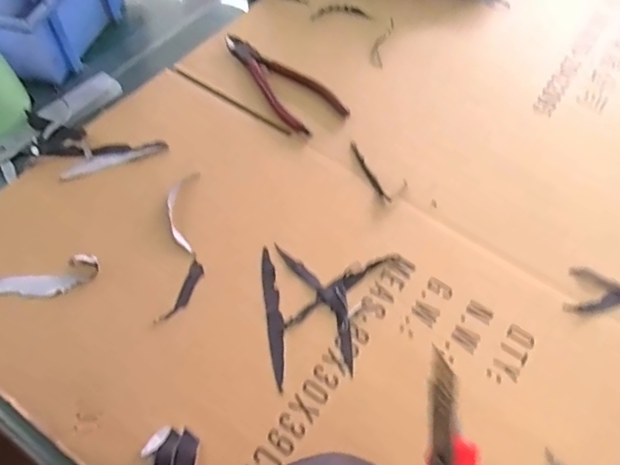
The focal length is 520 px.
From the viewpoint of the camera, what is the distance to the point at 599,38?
22.10 inches

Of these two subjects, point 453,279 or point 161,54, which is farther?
point 161,54

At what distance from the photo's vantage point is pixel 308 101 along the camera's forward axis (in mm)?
498

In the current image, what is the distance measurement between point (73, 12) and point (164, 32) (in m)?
0.094

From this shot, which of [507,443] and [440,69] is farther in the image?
[440,69]

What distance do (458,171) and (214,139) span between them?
8.75 inches

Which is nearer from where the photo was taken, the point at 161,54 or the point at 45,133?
the point at 45,133

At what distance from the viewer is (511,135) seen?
48.2 centimetres

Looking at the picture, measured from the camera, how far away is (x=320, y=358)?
1.212ft

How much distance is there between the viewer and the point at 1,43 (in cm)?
46.6

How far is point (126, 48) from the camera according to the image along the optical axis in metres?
0.565

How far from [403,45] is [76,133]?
33.9 cm

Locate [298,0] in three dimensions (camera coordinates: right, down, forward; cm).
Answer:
(-1.3, -26.8, 58.7)

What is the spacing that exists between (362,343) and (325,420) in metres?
0.059

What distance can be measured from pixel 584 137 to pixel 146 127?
414 mm

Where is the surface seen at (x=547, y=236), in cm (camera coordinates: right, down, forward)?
(20.2, 0.3, 42.6)

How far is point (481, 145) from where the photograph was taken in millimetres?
476

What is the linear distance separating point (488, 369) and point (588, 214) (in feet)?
0.582

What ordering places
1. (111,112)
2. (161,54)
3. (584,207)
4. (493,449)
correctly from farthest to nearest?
1. (161,54)
2. (111,112)
3. (584,207)
4. (493,449)

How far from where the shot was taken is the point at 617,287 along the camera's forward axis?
39.7 cm

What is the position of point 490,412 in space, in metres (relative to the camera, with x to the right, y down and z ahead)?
(0.124, 0.124, 0.353)

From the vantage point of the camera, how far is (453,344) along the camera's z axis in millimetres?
376

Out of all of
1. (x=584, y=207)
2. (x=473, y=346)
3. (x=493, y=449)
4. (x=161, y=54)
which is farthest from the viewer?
(x=161, y=54)
